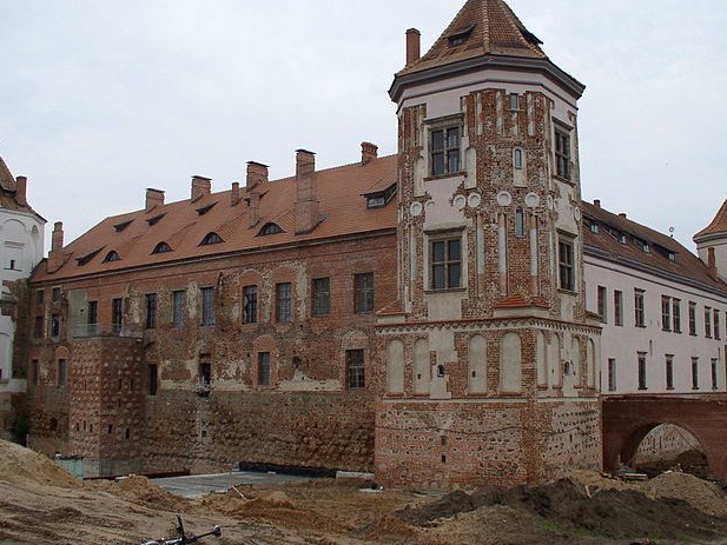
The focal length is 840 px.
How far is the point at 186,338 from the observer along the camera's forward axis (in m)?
33.5

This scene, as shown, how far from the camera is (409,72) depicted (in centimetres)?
2350

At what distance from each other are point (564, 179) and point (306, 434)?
1190cm

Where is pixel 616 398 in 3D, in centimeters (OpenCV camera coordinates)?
(815, 405, 2700)

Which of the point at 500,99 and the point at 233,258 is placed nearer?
the point at 500,99

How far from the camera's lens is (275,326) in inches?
1181

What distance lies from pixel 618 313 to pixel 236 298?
1444 centimetres

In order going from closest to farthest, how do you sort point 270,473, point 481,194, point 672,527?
point 672,527 → point 481,194 → point 270,473

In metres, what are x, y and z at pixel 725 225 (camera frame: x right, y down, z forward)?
(19.76, -2.57, 45.91)

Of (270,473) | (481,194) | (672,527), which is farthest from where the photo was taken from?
(270,473)

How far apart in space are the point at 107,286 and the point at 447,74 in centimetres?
2089

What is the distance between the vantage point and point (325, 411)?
27.6 meters

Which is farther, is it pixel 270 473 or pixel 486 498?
pixel 270 473

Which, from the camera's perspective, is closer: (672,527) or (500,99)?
(672,527)

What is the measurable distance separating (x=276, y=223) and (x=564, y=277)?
12240 mm

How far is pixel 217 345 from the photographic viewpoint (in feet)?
105

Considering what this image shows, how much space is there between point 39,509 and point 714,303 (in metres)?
35.1

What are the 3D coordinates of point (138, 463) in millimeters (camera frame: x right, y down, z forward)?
(-9217, 7821, 34614)

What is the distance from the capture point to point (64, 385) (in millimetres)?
39526

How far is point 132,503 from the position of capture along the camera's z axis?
17469 millimetres

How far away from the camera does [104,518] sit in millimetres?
15503

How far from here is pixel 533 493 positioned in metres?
18.4

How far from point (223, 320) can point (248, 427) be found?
4211mm
